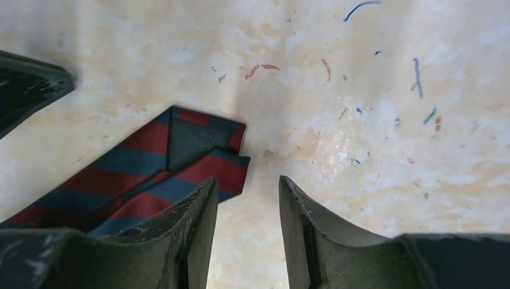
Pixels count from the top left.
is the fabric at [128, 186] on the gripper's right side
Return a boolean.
false
